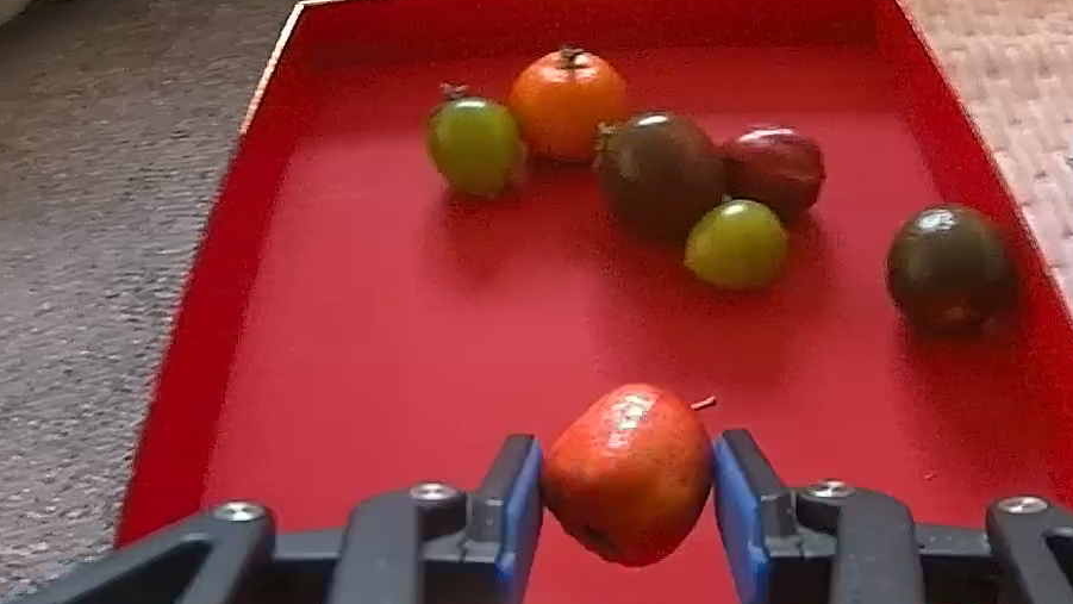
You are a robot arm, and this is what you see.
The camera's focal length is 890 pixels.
**Question:** Suppose a toy car drives from the red tray at (372, 362) straight to the photo's right side. Does it have to cross the middle of the photo?
**Answer:** yes

**Question:** Suppose a robot drags the red tray at (372, 362) a little to the left. Relative to the image, is that away from the centre or toward the centre?
**Answer:** away from the centre

